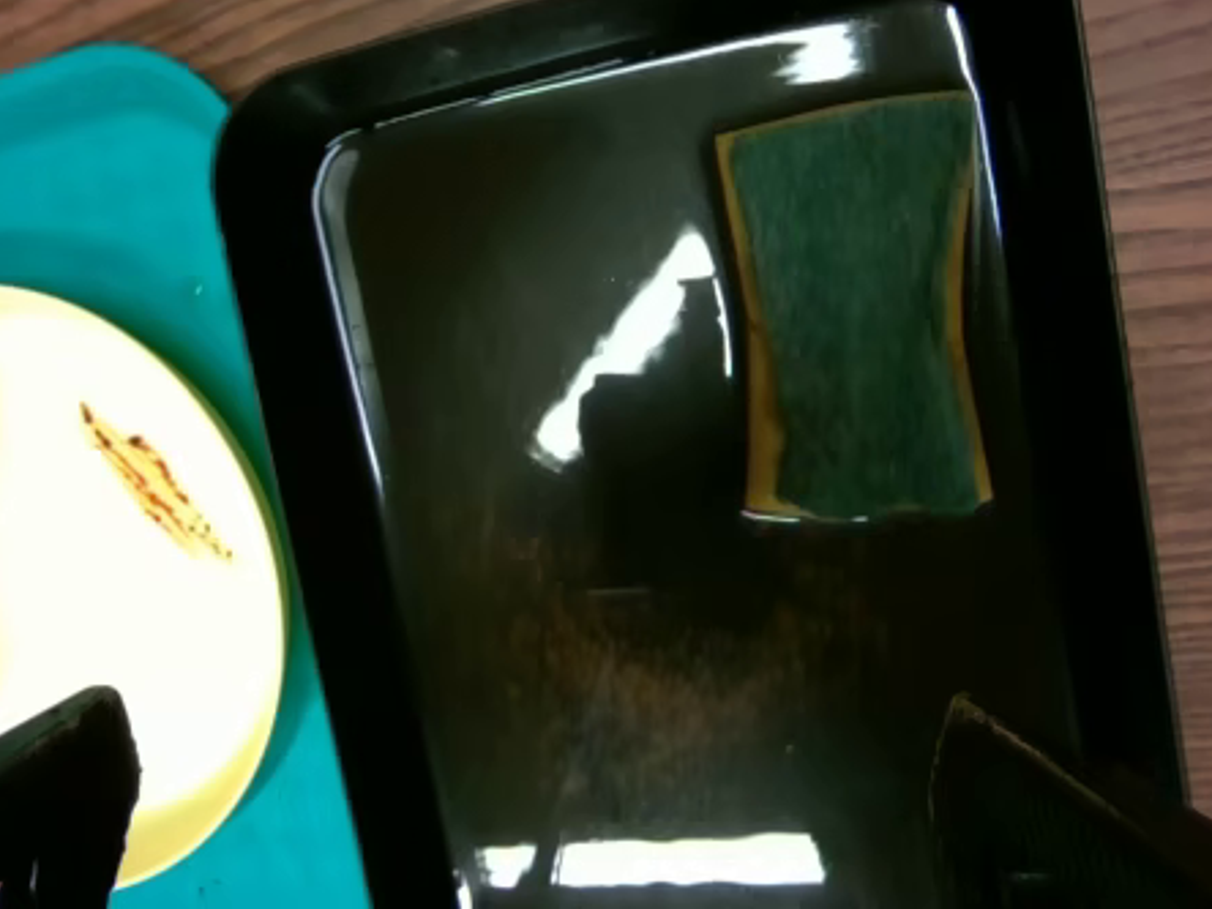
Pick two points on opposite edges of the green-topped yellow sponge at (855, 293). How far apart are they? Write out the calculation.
True span: about 9.3 cm
Endpoints: (844, 107), (869, 521)
Span in the image = sqrt((869 - 844)^2 + (521 - 107)^2) = 415 px
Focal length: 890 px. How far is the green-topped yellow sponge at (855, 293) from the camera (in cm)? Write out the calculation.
Distance = focal length * true span / span in the image = 890 * 9.3 / 415 = 19.9 cm
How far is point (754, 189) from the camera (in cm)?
19.9
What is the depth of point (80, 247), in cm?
26.6
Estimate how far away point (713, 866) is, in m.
0.240
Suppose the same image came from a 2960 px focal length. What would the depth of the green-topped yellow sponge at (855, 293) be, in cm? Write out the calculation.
Distance = focal length * true span / span in the image = 2960 * 9.3 / 415 = 66.3 cm
